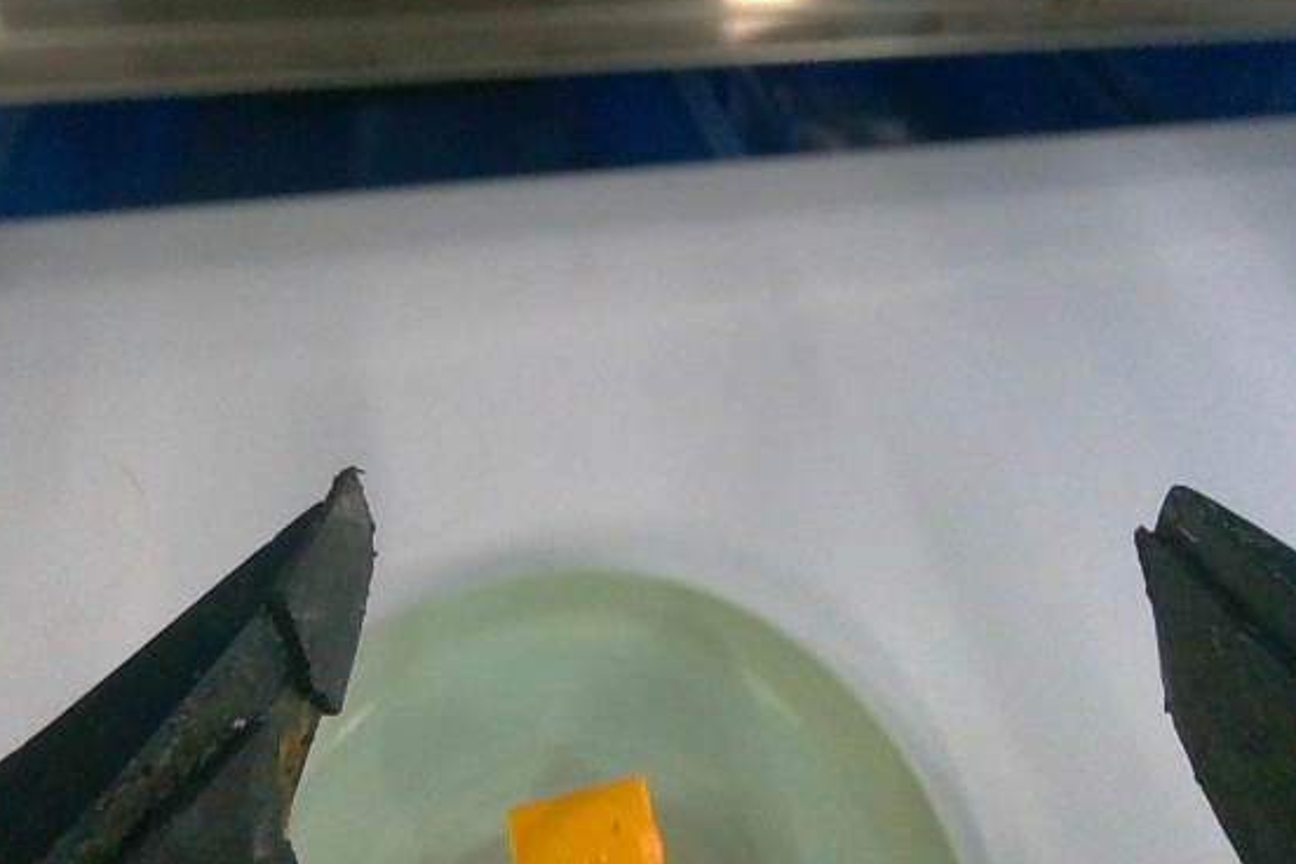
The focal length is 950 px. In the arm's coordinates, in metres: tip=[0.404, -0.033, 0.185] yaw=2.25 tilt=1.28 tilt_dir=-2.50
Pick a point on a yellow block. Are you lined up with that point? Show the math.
Yellow block: pixel (585, 827)
Going straight down, the gripper lands at: (656, 838)
Offset right in the picture ≈ -0.014 m
Offset up in the picture ≈ 0.002 m
Picture right, in the arm's axes = (cos(yaw), sin(yaw)) = (cos(2.25), sin(2.25)) = (-0.628, 0.778)
Picture up, in the arm's axes = (-sin(yaw), cos(yaw)) = (-0.778, -0.628)
Move = offset right * picture right + offset up * picture up = -0.014 * (-0.628, 0.778) + 0.002 * (-0.778, -0.628) = (0.007, -0.012) m
Goal = tip + move = (0.404, -0.033) + (0.007, -0.012) = (0.411, -0.045) m
Distance to move = sqrt(0.007^2 + (-0.012)^2) = 0.014 m
Lined up (within 0.02 m)? 0.014 < 0.02, so yes
